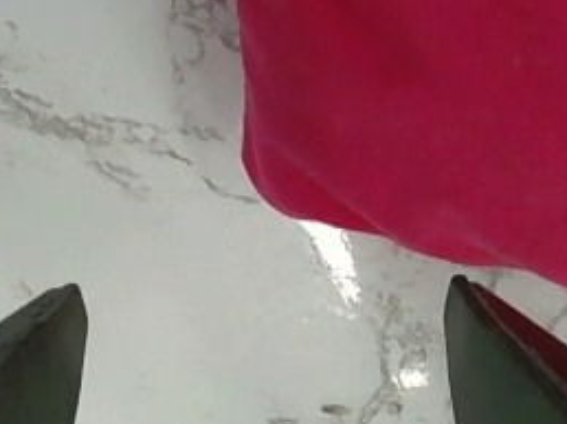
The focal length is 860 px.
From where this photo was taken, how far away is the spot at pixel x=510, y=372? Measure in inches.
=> 4.4 in
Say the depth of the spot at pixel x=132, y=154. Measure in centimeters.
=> 25.1 cm
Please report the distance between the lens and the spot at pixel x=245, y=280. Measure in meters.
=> 0.263 m
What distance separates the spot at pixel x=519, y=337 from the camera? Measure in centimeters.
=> 11.7 cm
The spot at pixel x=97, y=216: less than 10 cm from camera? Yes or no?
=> no
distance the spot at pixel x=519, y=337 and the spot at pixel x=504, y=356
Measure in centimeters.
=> 0.4 cm
